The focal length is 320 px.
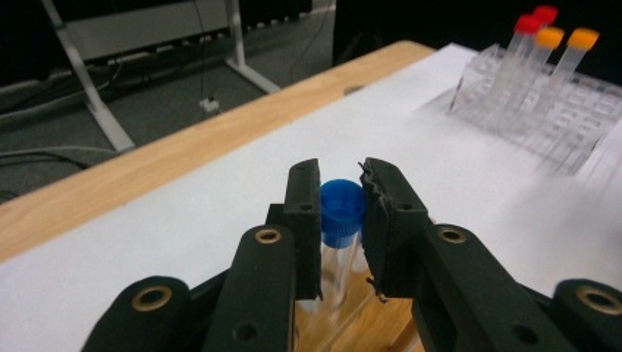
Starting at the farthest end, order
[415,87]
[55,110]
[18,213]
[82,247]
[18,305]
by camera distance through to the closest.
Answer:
[55,110] > [415,87] > [18,213] > [82,247] > [18,305]

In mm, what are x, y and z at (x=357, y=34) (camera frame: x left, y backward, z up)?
(-214, -1479, 663)

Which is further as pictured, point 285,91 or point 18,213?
point 285,91

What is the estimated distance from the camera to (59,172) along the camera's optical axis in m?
1.20

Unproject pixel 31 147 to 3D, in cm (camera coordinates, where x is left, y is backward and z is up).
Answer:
(113.4, -128.1, 11.9)

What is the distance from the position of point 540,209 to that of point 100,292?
381 mm

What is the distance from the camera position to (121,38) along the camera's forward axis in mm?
1404

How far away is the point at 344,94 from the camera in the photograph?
48.5 centimetres

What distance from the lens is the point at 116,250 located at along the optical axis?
0.826 feet

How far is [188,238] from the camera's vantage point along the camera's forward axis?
263 mm

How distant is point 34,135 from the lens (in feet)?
4.38

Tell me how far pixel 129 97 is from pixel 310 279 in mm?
1806

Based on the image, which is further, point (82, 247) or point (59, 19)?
point (59, 19)

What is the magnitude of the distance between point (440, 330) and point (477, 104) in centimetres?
38.9

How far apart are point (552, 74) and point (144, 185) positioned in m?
0.47

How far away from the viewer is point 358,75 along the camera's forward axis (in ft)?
1.75

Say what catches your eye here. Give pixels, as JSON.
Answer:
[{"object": "blue-capped clear tube", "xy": [342, 213]}]

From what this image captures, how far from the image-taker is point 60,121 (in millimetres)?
1417
